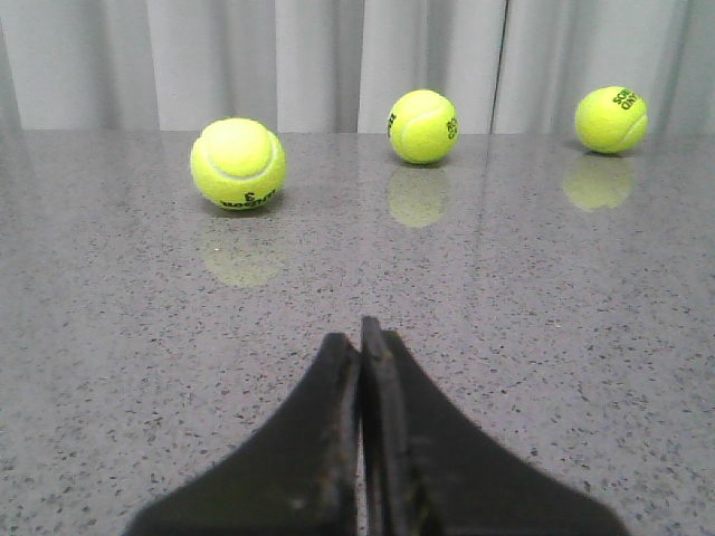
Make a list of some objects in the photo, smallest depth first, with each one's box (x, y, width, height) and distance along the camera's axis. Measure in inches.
- yellow tennis ball: [190, 118, 96, 92]; 15.3 in
- yellow tennis ball: [388, 89, 70, 75]; 19.6 in
- yellow tennis ball: [575, 86, 73, 67]; 21.1 in

